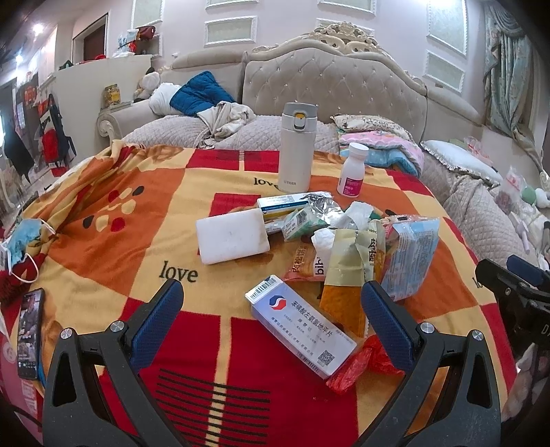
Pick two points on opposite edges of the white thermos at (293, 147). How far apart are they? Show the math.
Real size: about 6.2 cm
Opposite edges: (279, 147), (314, 149)
Size in pixels = sqrt((314 - 279)^2 + (149 - 147)^2) = 35 px
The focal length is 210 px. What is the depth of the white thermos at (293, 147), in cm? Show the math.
Distance = focal length * real size / size in pixels = 210 * 6.2 / 35 = 37.2 cm
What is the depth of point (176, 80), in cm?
142.9
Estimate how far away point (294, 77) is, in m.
1.252
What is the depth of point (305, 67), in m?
1.196
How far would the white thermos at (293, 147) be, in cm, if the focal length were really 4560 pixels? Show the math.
Distance = focal length * real size / size in pixels = 4560 * 6.2 / 35 = 807.8 cm
